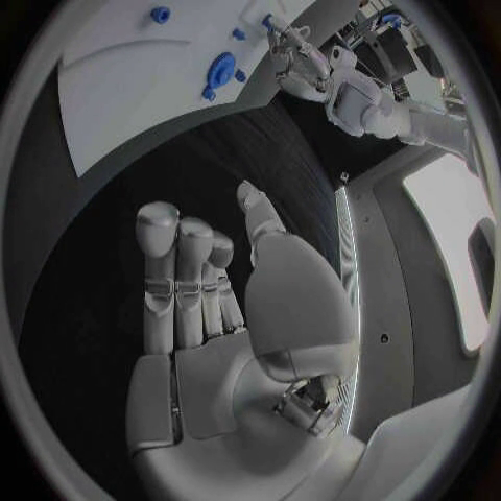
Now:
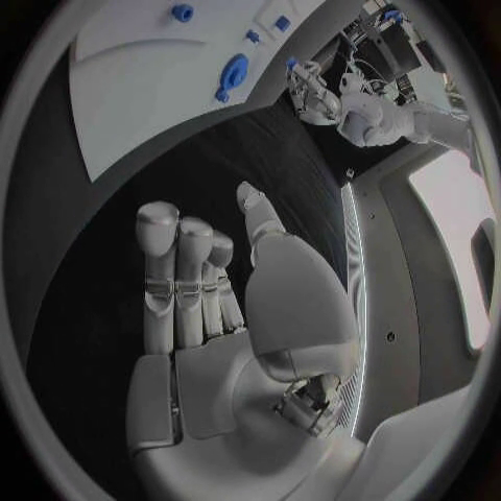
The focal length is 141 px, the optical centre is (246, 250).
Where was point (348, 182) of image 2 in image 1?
[342, 185]
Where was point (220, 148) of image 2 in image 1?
[213, 148]
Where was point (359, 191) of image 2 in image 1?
[353, 194]
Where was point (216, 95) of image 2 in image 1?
[203, 93]
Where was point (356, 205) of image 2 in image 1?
[350, 208]
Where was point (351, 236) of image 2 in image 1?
[344, 239]
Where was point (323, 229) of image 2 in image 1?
[316, 231]
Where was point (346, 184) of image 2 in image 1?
[340, 187]
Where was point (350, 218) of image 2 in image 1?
[344, 221]
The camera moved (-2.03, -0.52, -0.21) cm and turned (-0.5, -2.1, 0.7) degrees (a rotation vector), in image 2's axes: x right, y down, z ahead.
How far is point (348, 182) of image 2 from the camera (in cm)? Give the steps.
In image 1: (342, 185)
Lens distortion: too large to triangulate
Estimated depth ~ 252.2 cm
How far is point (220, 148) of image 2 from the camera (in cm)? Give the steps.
In image 1: (213, 148)
Lens distortion: too large to triangulate
Estimated depth ~ 79.9 cm
